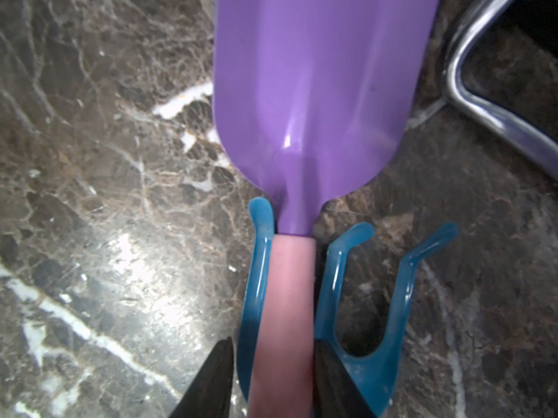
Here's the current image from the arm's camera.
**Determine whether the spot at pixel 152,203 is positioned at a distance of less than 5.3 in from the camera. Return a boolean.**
true

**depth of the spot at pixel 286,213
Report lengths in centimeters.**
I'd estimate 8.8 cm.

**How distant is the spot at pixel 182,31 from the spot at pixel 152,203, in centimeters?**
I'd say 6.4 cm.

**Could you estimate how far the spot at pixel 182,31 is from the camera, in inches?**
About 3.6 in from the camera.

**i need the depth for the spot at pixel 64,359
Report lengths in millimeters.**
98 mm, roughly.

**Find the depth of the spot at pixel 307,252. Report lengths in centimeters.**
Its depth is about 8.7 cm.

